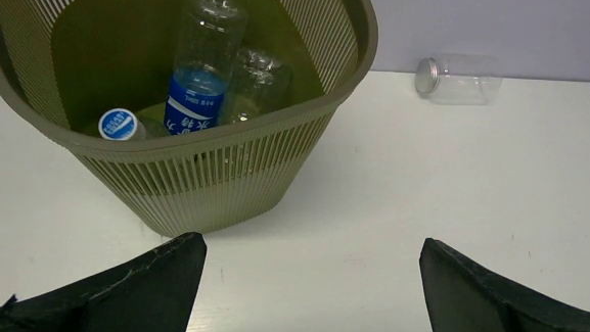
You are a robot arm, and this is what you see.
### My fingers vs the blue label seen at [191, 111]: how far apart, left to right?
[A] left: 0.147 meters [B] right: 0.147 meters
[A]

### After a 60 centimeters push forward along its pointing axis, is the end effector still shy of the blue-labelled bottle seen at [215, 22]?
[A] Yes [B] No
[B]

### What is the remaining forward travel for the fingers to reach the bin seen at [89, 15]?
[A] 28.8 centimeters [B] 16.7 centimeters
[A]

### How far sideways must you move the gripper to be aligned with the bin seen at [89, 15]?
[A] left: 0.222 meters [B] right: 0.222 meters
[A]

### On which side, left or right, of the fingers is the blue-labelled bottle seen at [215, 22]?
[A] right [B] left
[B]

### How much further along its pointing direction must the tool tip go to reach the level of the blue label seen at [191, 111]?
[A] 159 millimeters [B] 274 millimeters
[B]

